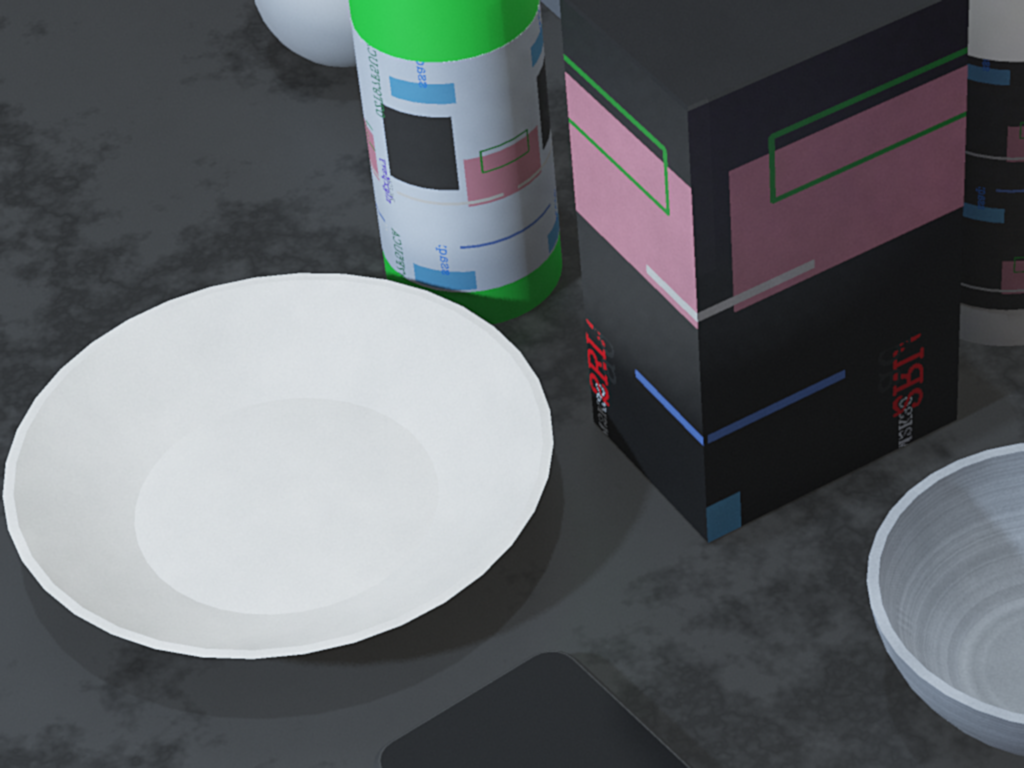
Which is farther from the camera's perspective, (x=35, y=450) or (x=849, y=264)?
(x=35, y=450)

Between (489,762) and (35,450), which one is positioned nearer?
(489,762)

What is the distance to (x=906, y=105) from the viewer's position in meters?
0.833

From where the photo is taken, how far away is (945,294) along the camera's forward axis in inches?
35.03

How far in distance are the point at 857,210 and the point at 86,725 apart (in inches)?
10.28

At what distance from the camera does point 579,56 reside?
2.743ft

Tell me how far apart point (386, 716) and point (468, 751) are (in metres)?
0.033

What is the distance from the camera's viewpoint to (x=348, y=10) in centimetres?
104.2

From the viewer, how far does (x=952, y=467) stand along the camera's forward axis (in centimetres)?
85.7

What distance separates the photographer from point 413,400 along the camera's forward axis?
0.943m

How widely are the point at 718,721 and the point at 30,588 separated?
0.694 feet

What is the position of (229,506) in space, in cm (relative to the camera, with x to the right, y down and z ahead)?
(-8.5, 3.7, 92.0)

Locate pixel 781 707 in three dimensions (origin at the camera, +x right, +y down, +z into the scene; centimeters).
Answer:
(7.5, 9.0, 85.0)

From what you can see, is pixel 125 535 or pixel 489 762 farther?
pixel 125 535

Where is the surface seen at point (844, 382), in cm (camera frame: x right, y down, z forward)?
(9.7, 0.0, 88.8)

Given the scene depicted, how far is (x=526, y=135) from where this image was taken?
3.077 feet

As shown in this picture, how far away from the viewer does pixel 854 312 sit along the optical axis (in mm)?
872

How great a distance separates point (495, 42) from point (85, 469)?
179 millimetres

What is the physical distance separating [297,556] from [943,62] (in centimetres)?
23.9

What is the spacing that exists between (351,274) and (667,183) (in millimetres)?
206

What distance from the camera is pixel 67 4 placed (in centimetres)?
112.8
